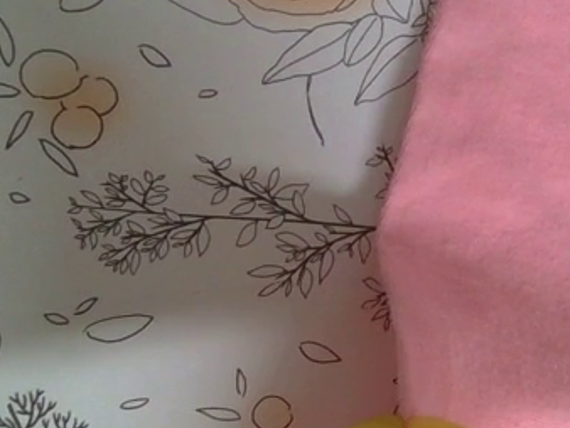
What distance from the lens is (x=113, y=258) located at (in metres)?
0.122

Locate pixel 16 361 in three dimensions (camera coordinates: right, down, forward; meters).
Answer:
(-0.046, 0.025, 0.122)

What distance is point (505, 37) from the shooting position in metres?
0.122

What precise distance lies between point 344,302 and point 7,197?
61 mm

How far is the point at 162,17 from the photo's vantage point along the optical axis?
120mm

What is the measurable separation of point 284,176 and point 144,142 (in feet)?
0.083

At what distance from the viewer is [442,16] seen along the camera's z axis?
122mm

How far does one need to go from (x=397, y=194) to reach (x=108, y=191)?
52 millimetres

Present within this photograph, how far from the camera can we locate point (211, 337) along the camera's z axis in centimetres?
12.4

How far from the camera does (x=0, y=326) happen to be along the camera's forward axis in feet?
0.398

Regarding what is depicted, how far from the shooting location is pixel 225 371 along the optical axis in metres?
0.124

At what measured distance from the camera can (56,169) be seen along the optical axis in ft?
0.396

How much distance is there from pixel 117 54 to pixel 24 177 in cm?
2.6

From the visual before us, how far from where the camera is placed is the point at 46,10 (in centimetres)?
11.9

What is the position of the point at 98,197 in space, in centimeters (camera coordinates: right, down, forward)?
(-3.2, -0.3, 12.1)

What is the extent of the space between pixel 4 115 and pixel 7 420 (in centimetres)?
5.2

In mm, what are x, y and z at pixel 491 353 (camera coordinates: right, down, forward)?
(40, 27, 124)

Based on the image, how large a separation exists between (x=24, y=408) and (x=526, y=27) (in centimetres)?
11.5
